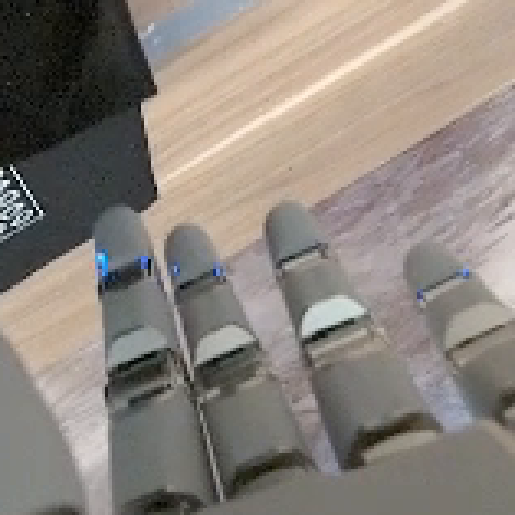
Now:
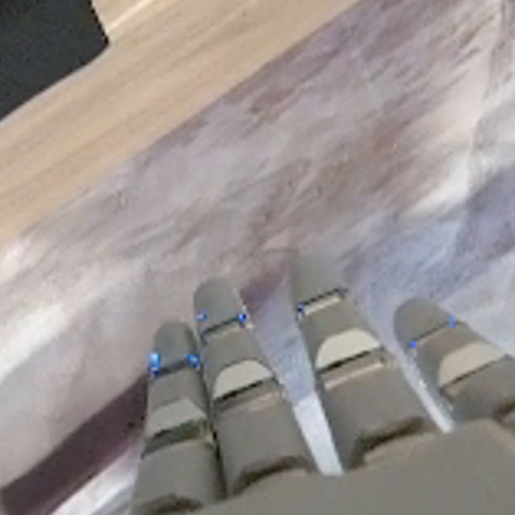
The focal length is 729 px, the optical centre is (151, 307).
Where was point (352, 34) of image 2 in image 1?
[387, 190]
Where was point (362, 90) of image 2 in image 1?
[399, 246]
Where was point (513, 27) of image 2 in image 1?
out of view
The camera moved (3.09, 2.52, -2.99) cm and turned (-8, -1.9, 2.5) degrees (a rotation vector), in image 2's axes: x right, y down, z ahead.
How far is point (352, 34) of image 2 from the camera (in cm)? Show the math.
In image 1: (387, 190)
Lens distortion: small, but non-square pixels can throw off triangulation
Depth by eye ≈ 49.2 cm
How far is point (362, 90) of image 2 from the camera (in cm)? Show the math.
In image 1: (399, 246)
Lens distortion: small, but non-square pixels can throw off triangulation
Depth by eye ≈ 48.2 cm
